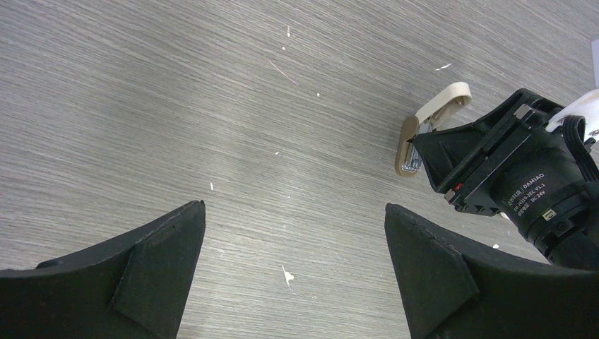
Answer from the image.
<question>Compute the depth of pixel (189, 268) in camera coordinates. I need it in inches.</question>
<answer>approximately 5.1 in</answer>
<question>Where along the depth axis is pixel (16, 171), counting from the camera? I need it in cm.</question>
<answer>approximately 24.1 cm</answer>
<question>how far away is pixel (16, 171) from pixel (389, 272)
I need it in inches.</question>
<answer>approximately 14.4 in</answer>
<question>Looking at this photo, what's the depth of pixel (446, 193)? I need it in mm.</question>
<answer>approximately 250 mm</answer>
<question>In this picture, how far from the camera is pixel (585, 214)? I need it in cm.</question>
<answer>approximately 17.9 cm</answer>
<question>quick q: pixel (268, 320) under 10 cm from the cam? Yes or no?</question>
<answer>no</answer>
